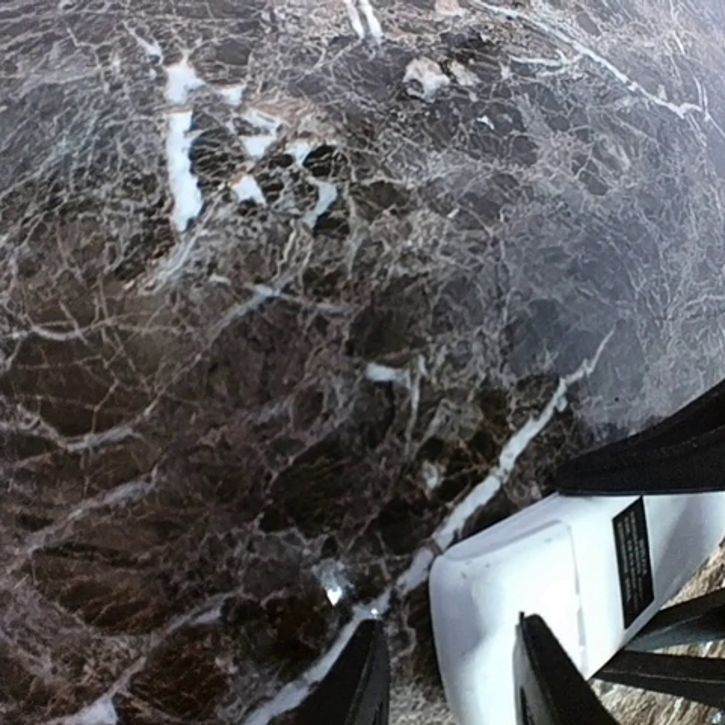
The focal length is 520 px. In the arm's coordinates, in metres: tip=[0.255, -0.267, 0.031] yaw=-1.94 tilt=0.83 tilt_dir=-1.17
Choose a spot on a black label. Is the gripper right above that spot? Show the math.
Black label: at (632, 544)
Spot straight below the gripper: (396, 611)
Offset right in the picture ≈ 0.065 m
Offset up in the picture ≈ 0.008 m
Picture right, in the arm's axes = (cos(yaw), sin(yaw)) = (cos(-1.94), sin(-1.94)) = (-0.361, -0.933)
Picture up, in the arm's axes = (-sin(yaw), cos(yaw)) = (0.933, -0.361)
Move = offset right * picture right + offset up * picture up = 0.065 * (-0.361, -0.933) + 0.008 * (0.933, -0.361) = (-0.016, -0.064) m
Target = tip + move = (0.255, -0.267) + (-0.016, -0.064) = (0.239, -0.331) m
Distance to move = sqrt((-0.016)^2 + (-0.064)^2) = 0.066 m
Lined up (within 0.02 m)? 0.066 >= 0.02, so no
